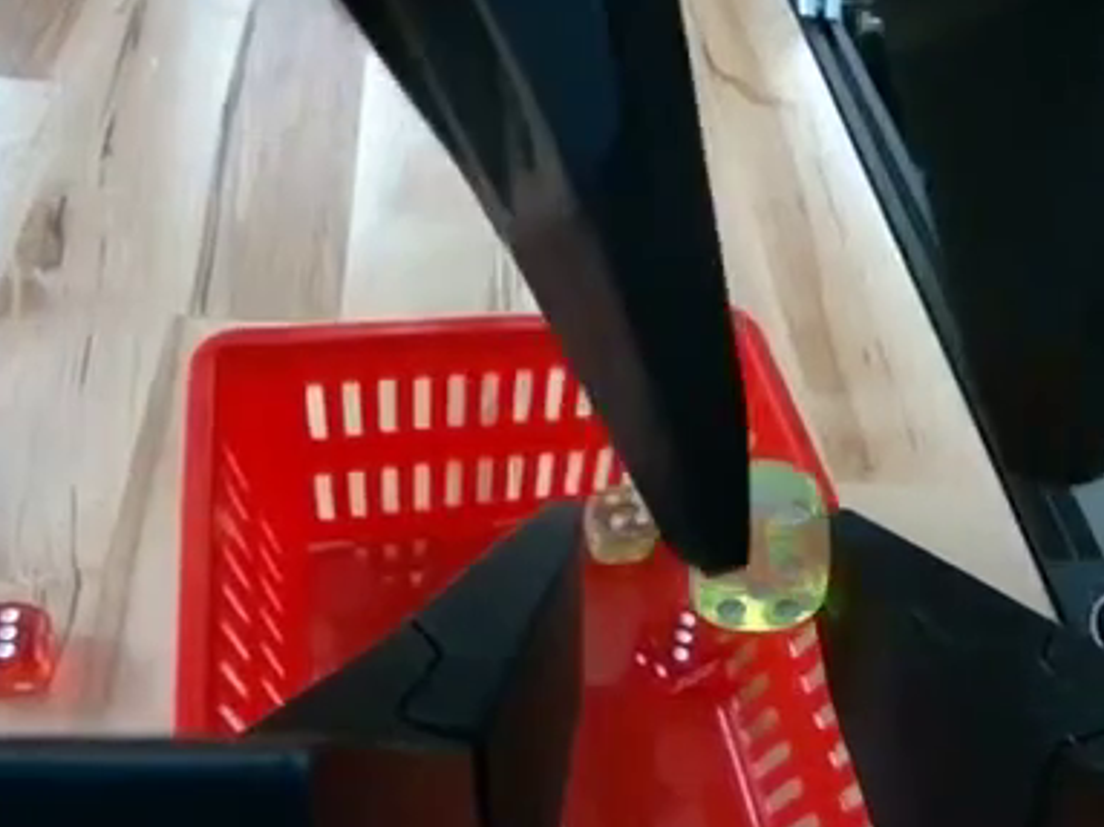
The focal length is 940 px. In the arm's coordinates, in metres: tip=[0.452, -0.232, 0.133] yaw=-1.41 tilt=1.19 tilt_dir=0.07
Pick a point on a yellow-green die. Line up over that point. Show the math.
Yellow-green die: at (759, 566)
Where the gripper would land: (700, 561)
Offset right in the image ≈ 0.002 m
Offset up in the image ≈ -0.009 m
Image right, in the arm's axes = (cos(yaw), sin(yaw)) = (cos(-1.41), sin(-1.41)) = (0.160, -0.987)
Image up, in the arm's axes = (-sin(yaw), cos(yaw)) = (0.987, 0.160)
Move = offset right · image right + offset up · image up = 0.002 · (0.160, -0.987) + (-0.009) · (0.987, 0.160) = (-0.009, -0.003) m
Goal = tip + move = (0.452, -0.232) + (-0.009, -0.003) = (0.443, -0.235) m
Length of the move = √((-0.009)² + (-0.003)²) = 0.009 m
Lined up already (within 0.02 m)? 0.009 < 0.02, so yes
